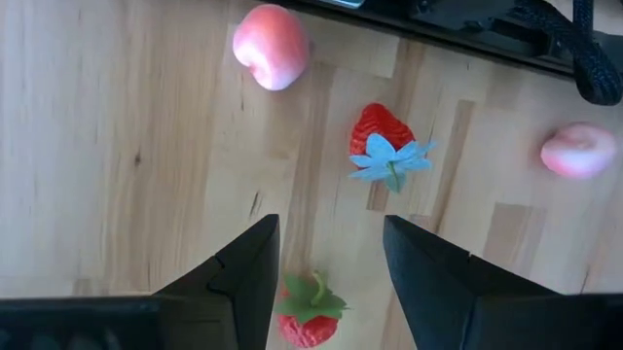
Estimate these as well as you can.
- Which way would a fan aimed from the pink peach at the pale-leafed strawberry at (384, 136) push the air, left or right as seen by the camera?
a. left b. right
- b. right
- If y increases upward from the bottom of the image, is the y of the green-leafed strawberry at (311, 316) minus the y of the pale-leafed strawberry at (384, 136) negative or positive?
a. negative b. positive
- a. negative
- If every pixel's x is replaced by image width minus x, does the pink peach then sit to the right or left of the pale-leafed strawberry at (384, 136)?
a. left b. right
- b. right
